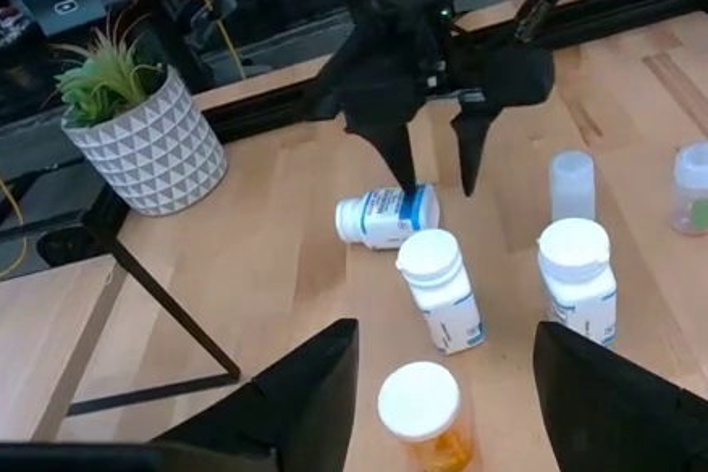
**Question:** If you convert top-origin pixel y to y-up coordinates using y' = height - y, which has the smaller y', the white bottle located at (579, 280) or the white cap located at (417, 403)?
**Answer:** the white cap

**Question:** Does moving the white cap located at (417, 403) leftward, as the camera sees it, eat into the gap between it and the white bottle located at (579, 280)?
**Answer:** no

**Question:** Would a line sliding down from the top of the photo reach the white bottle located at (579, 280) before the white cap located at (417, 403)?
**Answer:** yes

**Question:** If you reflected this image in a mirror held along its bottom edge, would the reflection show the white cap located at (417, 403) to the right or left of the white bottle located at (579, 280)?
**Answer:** left

